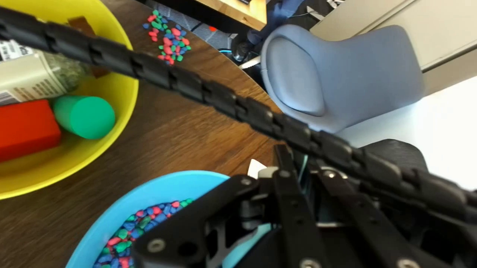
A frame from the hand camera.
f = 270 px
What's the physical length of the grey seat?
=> 80.8cm
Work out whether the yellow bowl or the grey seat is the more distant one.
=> the grey seat
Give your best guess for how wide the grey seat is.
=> 51.4cm
